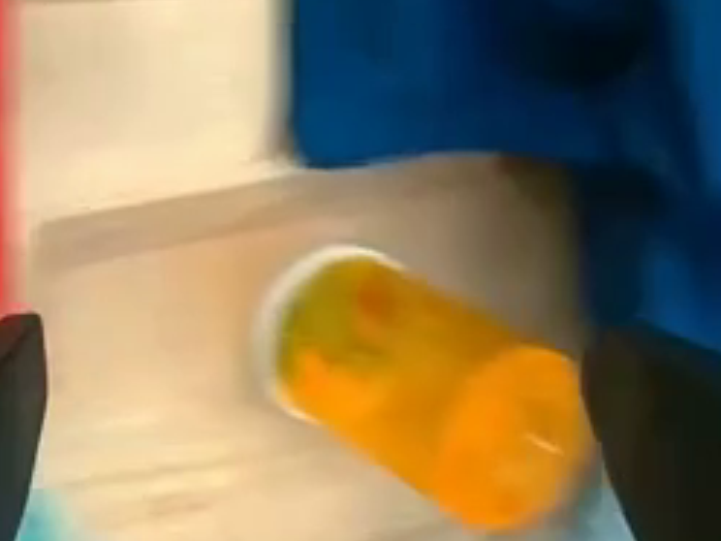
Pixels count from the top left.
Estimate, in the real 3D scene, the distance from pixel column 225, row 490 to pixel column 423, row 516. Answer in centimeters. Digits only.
7.2
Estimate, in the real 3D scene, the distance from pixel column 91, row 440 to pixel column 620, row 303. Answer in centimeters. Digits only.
13.4
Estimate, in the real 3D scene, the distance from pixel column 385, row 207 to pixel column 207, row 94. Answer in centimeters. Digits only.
6.0
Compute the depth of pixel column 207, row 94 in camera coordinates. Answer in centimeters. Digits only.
20.3
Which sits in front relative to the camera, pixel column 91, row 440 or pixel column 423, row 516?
pixel column 91, row 440
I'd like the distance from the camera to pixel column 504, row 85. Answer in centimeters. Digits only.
23.5
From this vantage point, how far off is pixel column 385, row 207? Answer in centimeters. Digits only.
24.3
